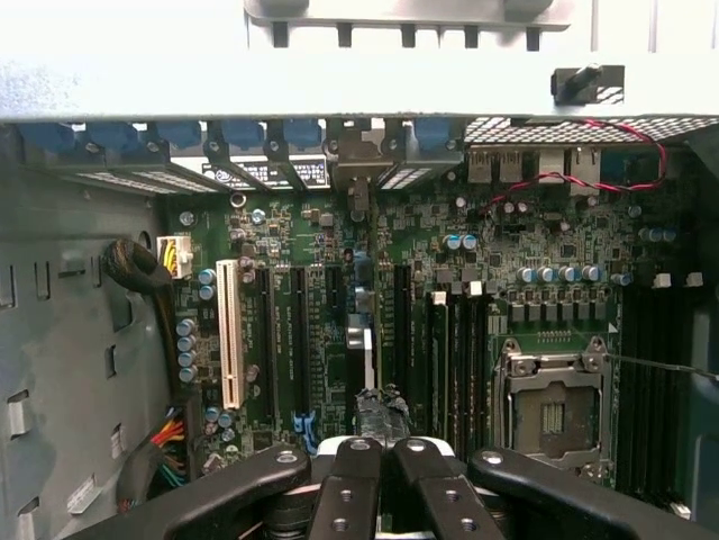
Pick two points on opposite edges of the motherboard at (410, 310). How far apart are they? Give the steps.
Real span ≈ 27.4 cm
Edges: (177, 297), (621, 322)
Span in pixels = √((621 - 177)² + (322 - 297)²) = 445 px
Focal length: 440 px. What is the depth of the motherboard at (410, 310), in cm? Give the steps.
Distance from the camera = focal length × real span / span in pixels = 440 × 27.4 / 445 = 27.1 cm
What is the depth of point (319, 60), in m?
0.110
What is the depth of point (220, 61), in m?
0.109
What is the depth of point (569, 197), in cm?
26.8
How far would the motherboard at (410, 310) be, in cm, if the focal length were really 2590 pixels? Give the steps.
Distance from the camera = focal length × real span / span in pixels = 2590 × 27.4 / 445 = 159.5 cm
